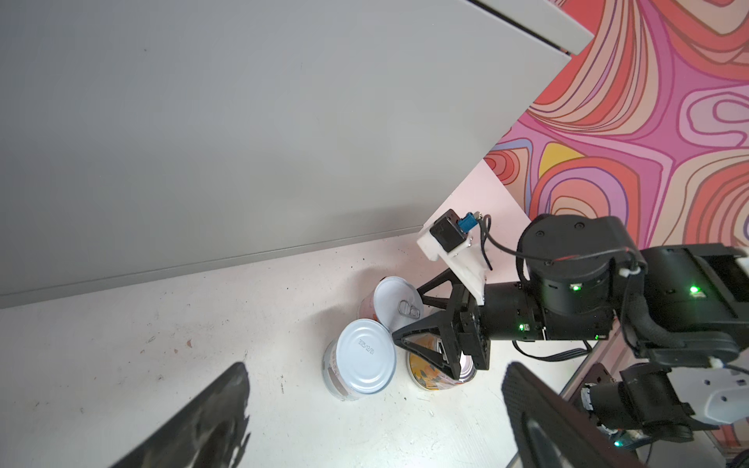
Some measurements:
| fingertip-to-pale can near column 365, row 356 lateral offset | Left: 1.1cm. |
| TCP to the pale can near column 365, row 356 along tool axis | 14.3cm. |
